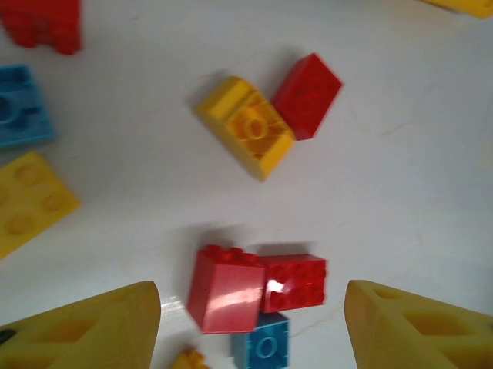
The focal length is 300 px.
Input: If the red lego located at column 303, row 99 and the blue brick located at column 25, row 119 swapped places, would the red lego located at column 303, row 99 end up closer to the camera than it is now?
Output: yes
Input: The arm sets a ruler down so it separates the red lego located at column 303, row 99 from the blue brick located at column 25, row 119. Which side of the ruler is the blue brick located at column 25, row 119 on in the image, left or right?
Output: left
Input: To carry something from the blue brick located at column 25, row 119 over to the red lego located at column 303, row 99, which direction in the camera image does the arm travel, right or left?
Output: right
